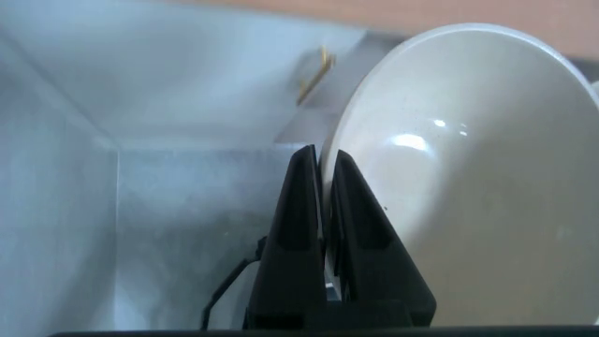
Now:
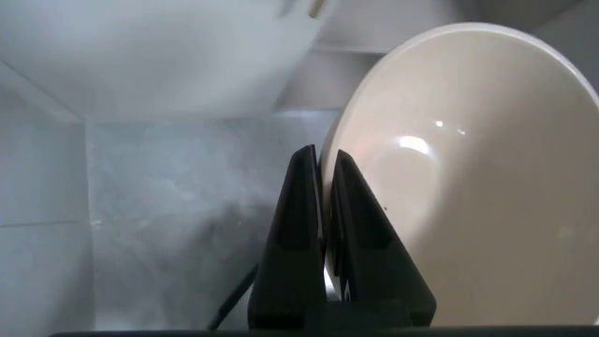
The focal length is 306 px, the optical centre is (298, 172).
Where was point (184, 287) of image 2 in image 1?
[188, 289]
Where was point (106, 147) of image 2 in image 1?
[132, 168]
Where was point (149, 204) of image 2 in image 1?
[163, 217]
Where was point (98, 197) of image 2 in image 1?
[123, 209]
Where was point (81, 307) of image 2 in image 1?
[105, 299]
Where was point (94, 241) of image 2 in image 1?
[117, 246]
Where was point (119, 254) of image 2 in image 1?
[136, 257]
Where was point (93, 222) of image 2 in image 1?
[117, 229]
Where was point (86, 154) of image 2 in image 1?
[116, 173]
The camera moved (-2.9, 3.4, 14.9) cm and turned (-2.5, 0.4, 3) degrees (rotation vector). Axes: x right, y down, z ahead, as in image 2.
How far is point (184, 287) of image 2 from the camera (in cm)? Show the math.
Same point in image 1: (188, 289)
Lens distortion: small
Corrected for the turn = (188, 289) rotated by (2.5, -0.4, -3) degrees = (193, 280)
Disparity in x = 193 - 184 = 9 px, too small to triangulate
Depth ≈ 73.3 cm
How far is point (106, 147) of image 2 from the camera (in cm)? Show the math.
Same point in image 1: (132, 168)
Lens distortion: small
Corrected for the turn = (132, 168) rotated by (2.5, -0.4, -3) degrees = (129, 163)
Disparity in x = 129 - 106 = 23 px
Pixels from centre = 129 - 298 = -169 px
Depth = (focal length · move right - pixels from centre · move ahead) / disparity = (306 · (-2.9) - (-169) · 14.9) / 23 = (-887.4 - (-2518.1)) / 23 = 1630.7 / 23 = 70.9 cm
